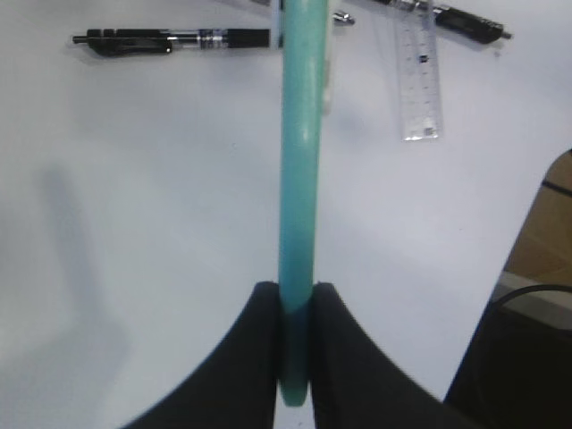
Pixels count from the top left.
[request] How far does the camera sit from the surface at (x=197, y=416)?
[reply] approximately 6.3 centimetres
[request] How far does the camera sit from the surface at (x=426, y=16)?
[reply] approximately 31.4 centimetres
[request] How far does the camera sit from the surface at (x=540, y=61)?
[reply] approximately 33.1 centimetres
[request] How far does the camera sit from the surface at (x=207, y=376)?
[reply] approximately 7.6 centimetres
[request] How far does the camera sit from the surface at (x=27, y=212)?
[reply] approximately 25.3 centimetres
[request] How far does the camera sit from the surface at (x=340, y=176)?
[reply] approximately 28.7 centimetres
